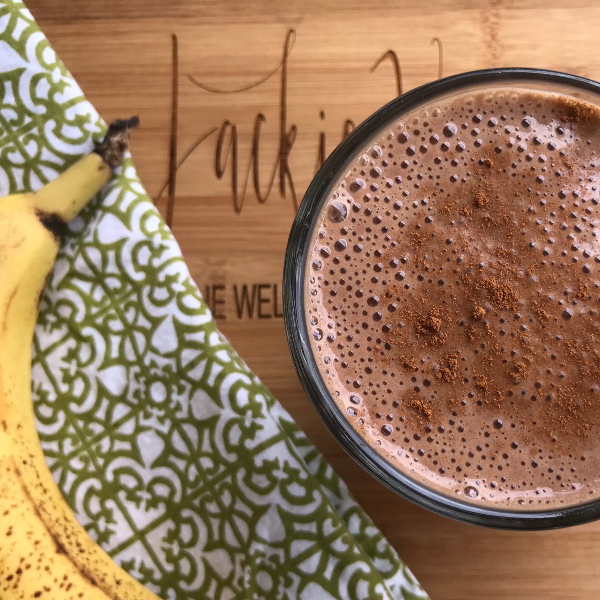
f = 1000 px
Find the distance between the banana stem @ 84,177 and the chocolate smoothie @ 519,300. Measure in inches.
About 3.9 inches.
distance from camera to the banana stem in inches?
About 8.7 inches.
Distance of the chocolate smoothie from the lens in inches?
About 7.9 inches.
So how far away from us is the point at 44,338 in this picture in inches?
About 9.1 inches.
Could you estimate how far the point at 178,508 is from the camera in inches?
About 9.0 inches.
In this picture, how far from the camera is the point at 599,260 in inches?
About 7.9 inches.
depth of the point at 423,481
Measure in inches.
About 7.9 inches.
